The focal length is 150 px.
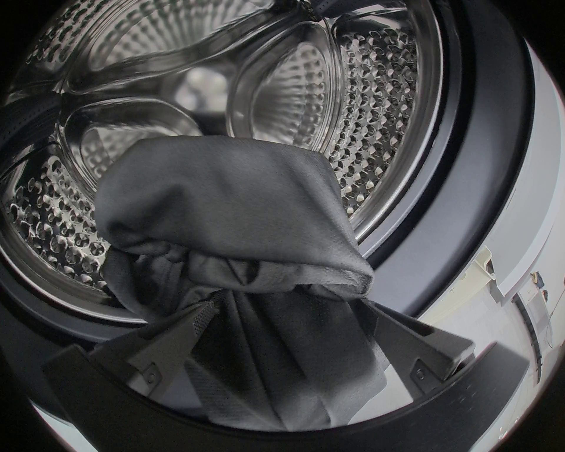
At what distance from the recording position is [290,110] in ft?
0.79

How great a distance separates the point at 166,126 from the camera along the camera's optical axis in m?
0.15

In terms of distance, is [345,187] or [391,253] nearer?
[391,253]

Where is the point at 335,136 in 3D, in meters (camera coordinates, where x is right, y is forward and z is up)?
(0.111, 0.274, 0.183)

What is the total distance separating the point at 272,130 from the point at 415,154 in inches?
8.93

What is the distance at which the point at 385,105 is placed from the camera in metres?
0.17

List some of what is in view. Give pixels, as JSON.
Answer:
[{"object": "garment", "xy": [236, 212]}]

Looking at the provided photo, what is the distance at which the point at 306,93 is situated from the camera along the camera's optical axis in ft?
0.77

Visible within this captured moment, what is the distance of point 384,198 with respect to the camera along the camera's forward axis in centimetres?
11.7

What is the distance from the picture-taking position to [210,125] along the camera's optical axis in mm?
178

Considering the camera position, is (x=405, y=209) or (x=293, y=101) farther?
(x=293, y=101)

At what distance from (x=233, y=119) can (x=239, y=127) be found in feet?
0.05

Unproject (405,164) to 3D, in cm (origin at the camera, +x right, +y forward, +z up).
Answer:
(10.2, 9.9, 5.0)

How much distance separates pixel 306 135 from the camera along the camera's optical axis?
297mm

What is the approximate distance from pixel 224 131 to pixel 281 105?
0.11 m

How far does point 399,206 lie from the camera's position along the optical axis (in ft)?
0.34

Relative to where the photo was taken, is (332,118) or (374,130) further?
(332,118)

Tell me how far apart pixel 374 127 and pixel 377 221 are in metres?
0.19
